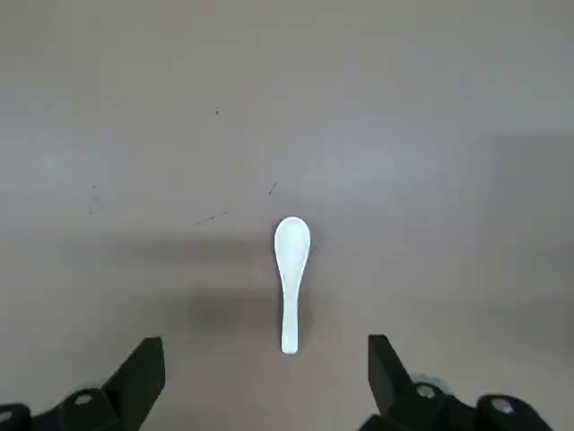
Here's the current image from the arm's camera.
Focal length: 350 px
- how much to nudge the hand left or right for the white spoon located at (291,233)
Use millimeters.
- That's 11 mm right.
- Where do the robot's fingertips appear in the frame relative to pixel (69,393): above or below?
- In the frame, the robot's fingertips are above pixel (69,393).
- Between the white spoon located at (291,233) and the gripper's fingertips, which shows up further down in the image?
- In the image, the gripper's fingertips appear further down.
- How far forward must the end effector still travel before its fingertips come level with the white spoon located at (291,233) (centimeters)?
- Roughly 18.9 cm.
